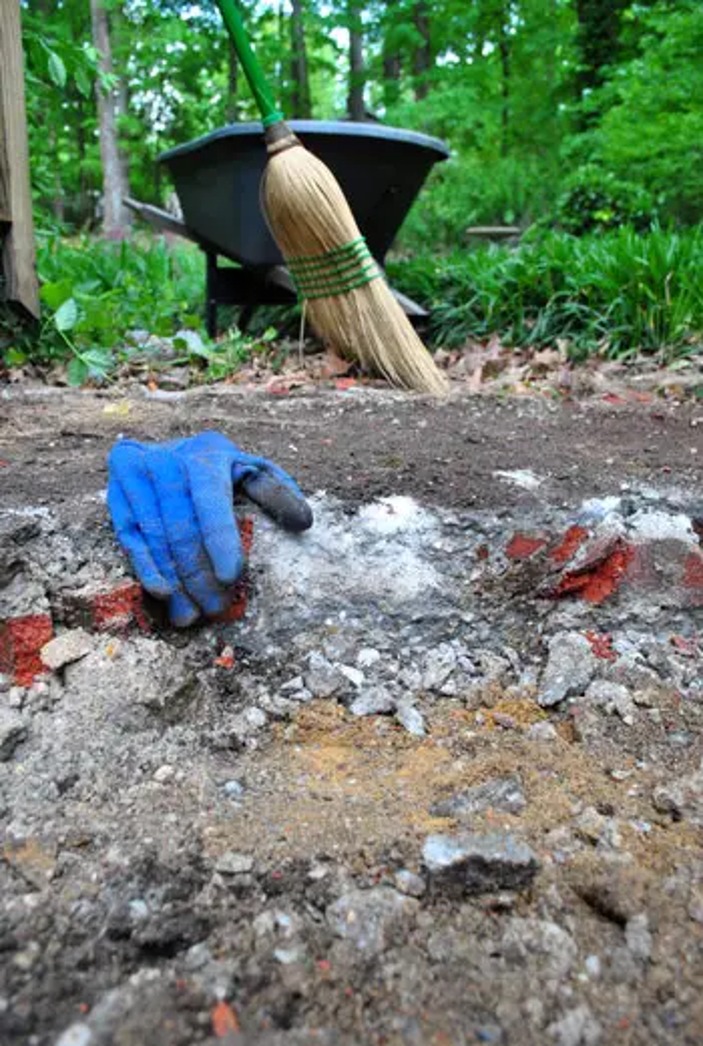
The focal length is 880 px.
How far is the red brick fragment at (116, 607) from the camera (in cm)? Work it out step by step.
Opposite edges: (90, 608), (145, 608)
True size ≈ 3.6 cm
Size in the image = 145 - 90 = 55 px
Depth = focal length · true size / size in the image = 880 · 3.6 / 55 = 57.6 cm
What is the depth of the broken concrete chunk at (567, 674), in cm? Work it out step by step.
Opposite edges: (571, 631), (553, 707)
True size ≈ 5.1 cm
Size in the image = √((571 - 553)² + (707 - 631)²) = 78 px
Depth = focal length · true size / size in the image = 880 · 5.1 / 78 = 57.5 cm
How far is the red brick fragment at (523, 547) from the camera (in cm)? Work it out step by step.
Opposite edges: (506, 545), (545, 545)
True size ≈ 2.9 cm
Size in the image = 545 - 506 = 39 px
Depth = focal length · true size / size in the image = 880 · 2.9 / 39 = 65.4 cm
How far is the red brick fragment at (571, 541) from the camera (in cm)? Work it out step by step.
Opposite edges: (583, 526), (555, 562)
True size ≈ 3.4 cm
Size in the image = √((583 - 555)² + (562 - 526)²) = 46 px
Depth = focal length · true size / size in the image = 880 · 3.4 / 46 = 65.0 cm
